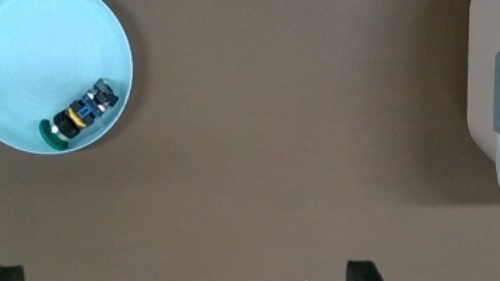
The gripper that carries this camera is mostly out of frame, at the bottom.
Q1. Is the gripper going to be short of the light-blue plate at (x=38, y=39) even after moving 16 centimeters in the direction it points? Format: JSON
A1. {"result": true}

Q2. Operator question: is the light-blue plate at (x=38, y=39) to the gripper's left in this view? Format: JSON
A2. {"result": true}

